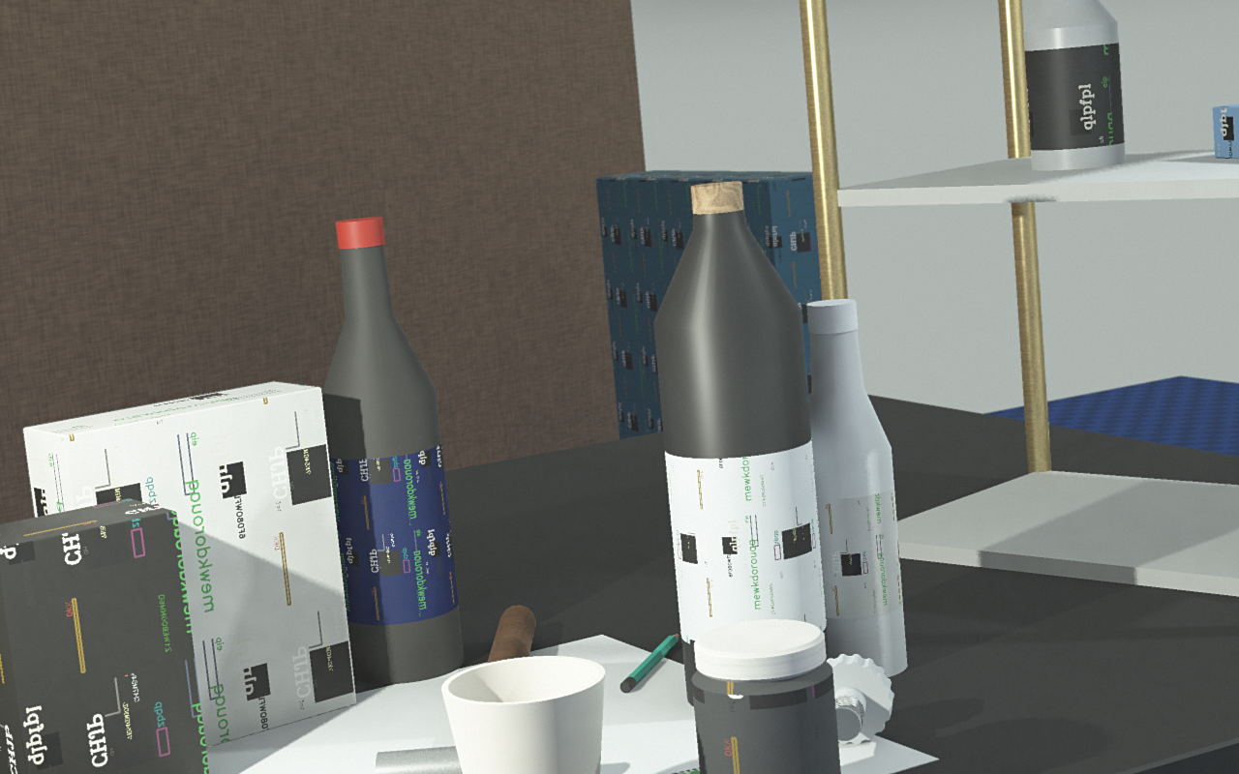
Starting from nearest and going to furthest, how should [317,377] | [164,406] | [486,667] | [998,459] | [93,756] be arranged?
[486,667], [93,756], [164,406], [998,459], [317,377]

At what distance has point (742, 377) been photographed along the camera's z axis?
126.6 cm

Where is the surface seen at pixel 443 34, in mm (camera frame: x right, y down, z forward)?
(-449, -902, 5613)

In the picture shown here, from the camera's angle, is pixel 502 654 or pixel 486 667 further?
pixel 502 654

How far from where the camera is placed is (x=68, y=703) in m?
1.196

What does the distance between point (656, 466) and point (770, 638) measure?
996mm

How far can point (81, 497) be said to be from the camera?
126.9cm

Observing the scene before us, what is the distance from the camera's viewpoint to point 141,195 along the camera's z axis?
4.713m

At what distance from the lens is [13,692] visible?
3.881 ft

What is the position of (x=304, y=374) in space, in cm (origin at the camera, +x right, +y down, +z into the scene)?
(-74.1, -2.8, 516.3)

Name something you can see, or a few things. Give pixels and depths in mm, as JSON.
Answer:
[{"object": "jar", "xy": [765, 699], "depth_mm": 1078}, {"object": "bottle", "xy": [853, 497], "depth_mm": 1328}]

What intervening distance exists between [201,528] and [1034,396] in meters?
0.799

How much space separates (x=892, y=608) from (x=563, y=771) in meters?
0.343

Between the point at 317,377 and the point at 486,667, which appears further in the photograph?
the point at 317,377

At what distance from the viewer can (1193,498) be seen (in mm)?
1701

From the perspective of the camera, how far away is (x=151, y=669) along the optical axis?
48.16 inches

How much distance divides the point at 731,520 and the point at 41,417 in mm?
3431

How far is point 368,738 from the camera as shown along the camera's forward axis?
4.330ft
